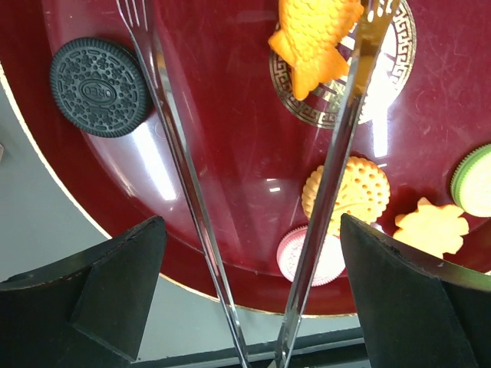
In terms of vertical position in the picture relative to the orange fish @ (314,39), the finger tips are further down.
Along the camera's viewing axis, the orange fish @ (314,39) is 0.125 m out.
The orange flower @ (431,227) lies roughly 0.106 m from the fingertips.
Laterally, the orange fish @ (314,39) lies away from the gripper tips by 0.026 m right.
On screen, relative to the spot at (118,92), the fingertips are lower.
